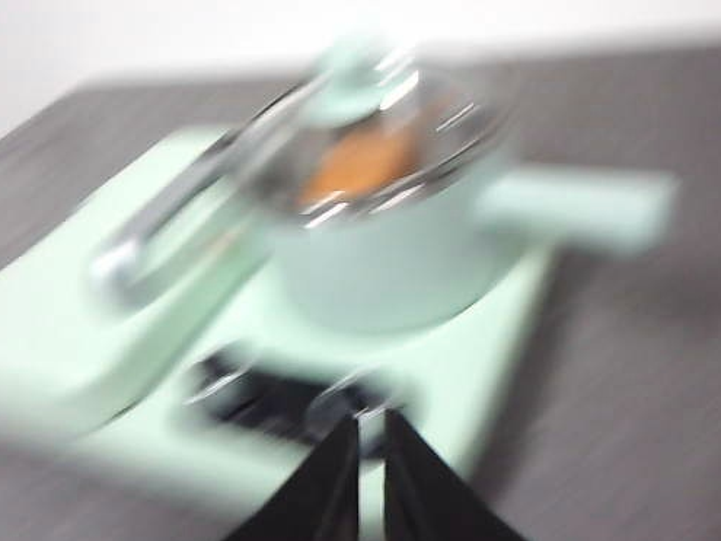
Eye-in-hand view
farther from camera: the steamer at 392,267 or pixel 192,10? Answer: In this photo, of the steamer at 392,267 and pixel 192,10, the more distant one is pixel 192,10.
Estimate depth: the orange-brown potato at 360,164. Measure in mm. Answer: The estimated depth of the orange-brown potato at 360,164 from the camera is 345 millimeters.
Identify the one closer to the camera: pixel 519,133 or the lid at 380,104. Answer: For pixel 519,133 versus the lid at 380,104, closer to the camera is the lid at 380,104.
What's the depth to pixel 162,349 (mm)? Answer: Measured from the camera, pixel 162,349 is 379 millimeters away.
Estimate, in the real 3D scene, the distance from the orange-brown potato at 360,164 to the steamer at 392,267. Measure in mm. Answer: The segment joining the orange-brown potato at 360,164 and the steamer at 392,267 has a length of 59 millimeters.
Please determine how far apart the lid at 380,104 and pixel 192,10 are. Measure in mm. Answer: From the lid at 380,104 to pixel 192,10 it is 636 millimeters.
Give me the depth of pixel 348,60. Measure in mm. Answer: From the lens, pixel 348,60 is about 335 millimeters away.
